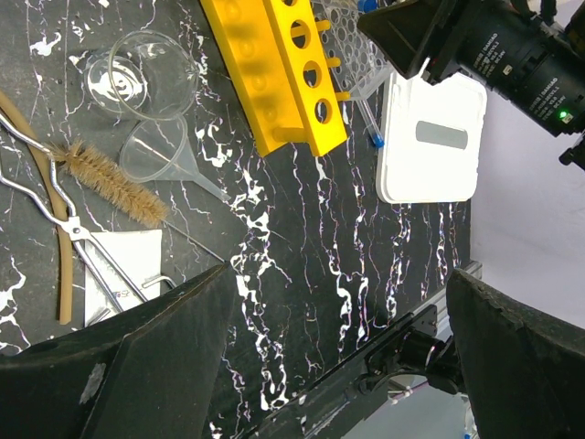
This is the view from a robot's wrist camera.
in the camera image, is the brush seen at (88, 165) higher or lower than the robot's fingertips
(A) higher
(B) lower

A

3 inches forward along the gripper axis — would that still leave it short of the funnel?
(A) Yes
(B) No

A

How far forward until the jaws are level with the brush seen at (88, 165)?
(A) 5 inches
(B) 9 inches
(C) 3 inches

A

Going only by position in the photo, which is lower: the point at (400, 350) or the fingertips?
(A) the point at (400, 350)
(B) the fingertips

A

